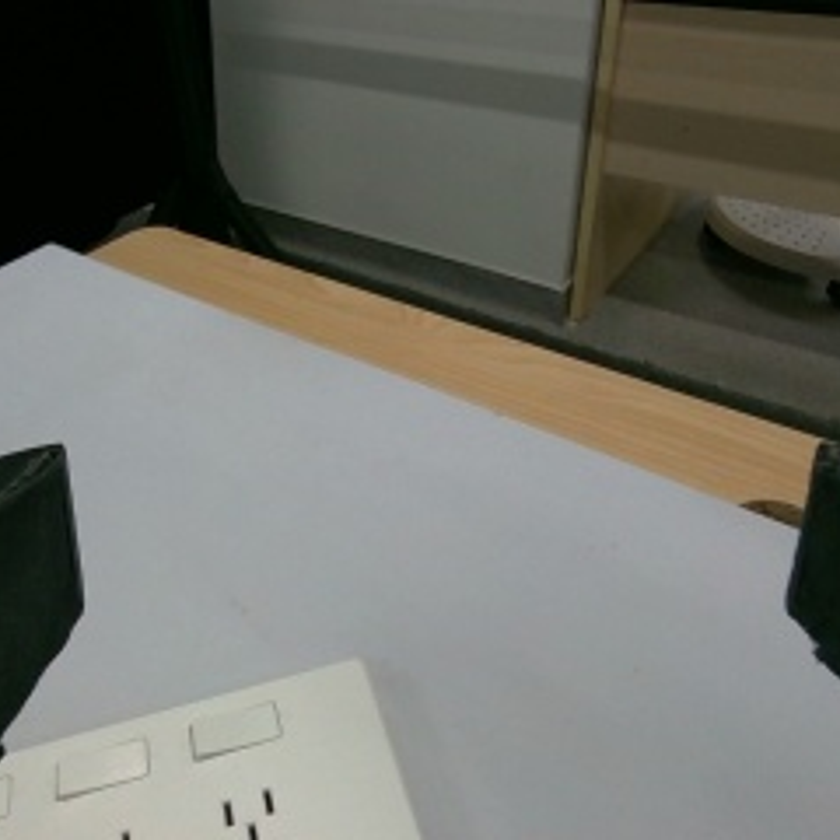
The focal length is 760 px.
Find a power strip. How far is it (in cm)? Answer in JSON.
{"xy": [260, 761], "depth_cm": 24.6}
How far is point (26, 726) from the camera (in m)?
0.285
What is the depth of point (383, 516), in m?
0.359
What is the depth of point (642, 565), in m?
0.329
